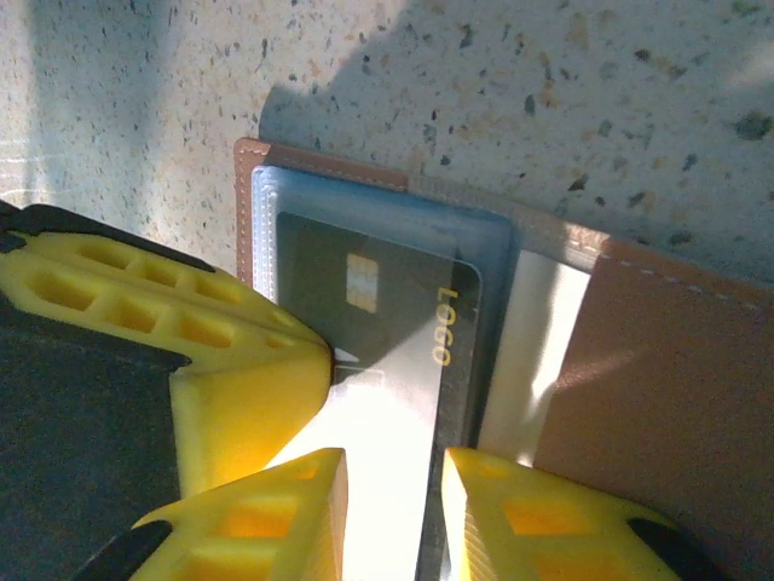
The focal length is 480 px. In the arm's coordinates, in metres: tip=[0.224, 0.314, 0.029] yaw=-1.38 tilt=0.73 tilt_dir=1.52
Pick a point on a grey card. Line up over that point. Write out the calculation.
Grey card: pixel (364, 328)
Where the gripper would land: (421, 452)
Gap right in the picture ≈ -0.015 m
Gap up in the picture ≈ 0.024 m
Picture right, in the arm's axes = (cos(yaw), sin(yaw)) = (cos(-1.38), sin(-1.38)) = (0.190, -0.982)
Picture up, in the arm's axes = (-sin(yaw), cos(yaw)) = (0.982, 0.190)
Move = gap right × picture right + gap up × picture up = -0.015 × (0.190, -0.982) + 0.024 × (0.982, 0.190) = (0.021, 0.019) m
Target = tip + move = (0.224, 0.314) + (0.021, 0.019) = (0.245, 0.333) m
Distance to move = √(0.021² + 0.019²) = 0.028 m
Lined up before the move (within 0.02 m)? 0.028 ≥ 0.02, so no
